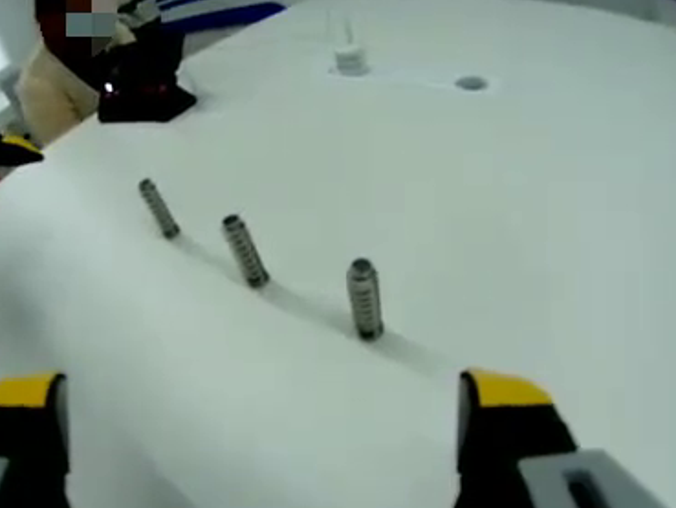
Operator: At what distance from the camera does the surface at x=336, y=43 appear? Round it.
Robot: 63 centimeters
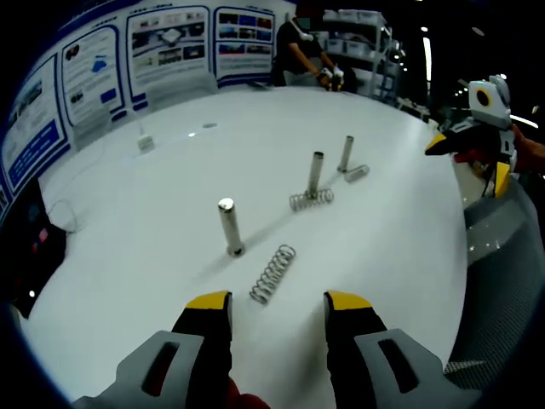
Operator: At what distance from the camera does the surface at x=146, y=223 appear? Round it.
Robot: 18 centimeters
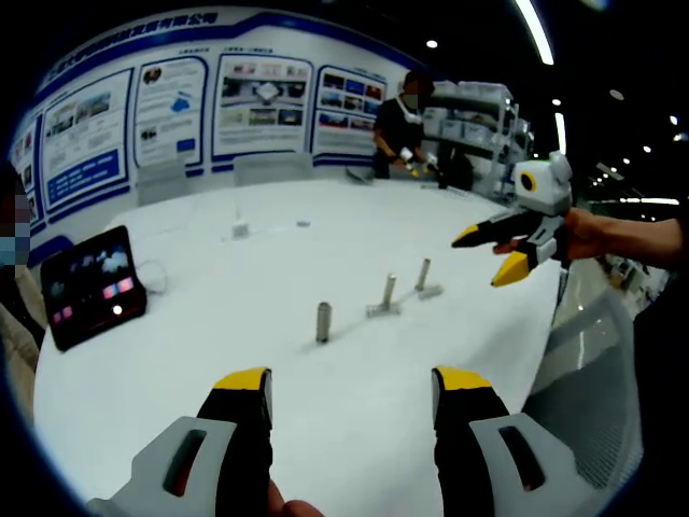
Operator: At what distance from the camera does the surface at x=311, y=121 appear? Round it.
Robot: 200 centimeters
